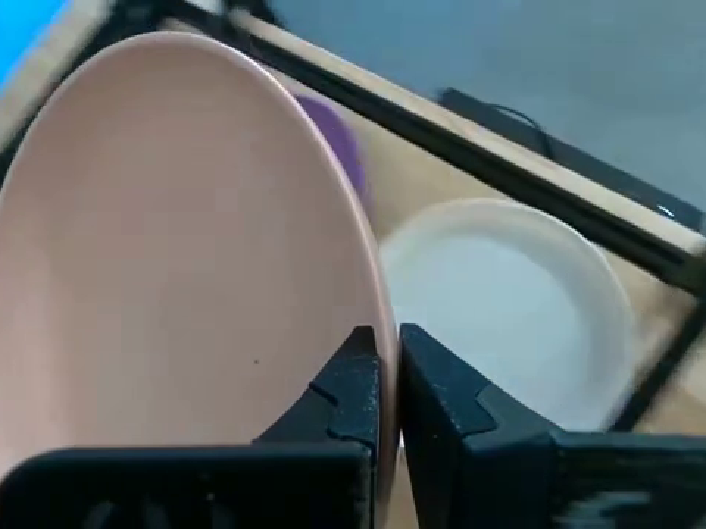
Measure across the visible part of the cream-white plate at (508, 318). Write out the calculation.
Physical size ≈ 18.4 cm
Edge pixels: (404, 223), (633, 371)
Apparent size = √((633 - 404)² + (371 - 223)²) = 273 px
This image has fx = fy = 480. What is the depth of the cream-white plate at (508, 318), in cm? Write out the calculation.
Distance = focal length × physical size / apparent size = 480 × 18.4 / 273 = 32.4 cm
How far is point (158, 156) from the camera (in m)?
0.157
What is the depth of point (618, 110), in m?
1.210
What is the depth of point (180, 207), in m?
0.158
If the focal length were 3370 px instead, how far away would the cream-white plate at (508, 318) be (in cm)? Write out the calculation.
Distance = focal length × physical size / apparent size = 3370 × 18.4 / 273 = 227.1 cm
